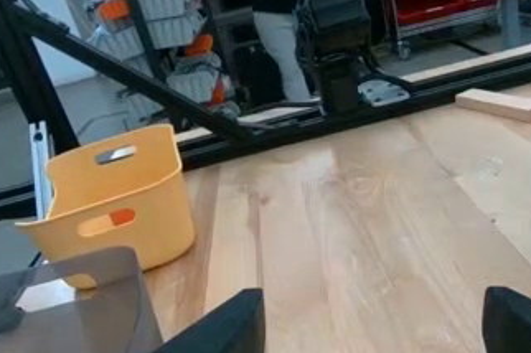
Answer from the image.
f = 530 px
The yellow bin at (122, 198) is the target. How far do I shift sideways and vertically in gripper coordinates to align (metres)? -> left 0.170, down 0.081
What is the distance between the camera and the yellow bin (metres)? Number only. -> 0.428
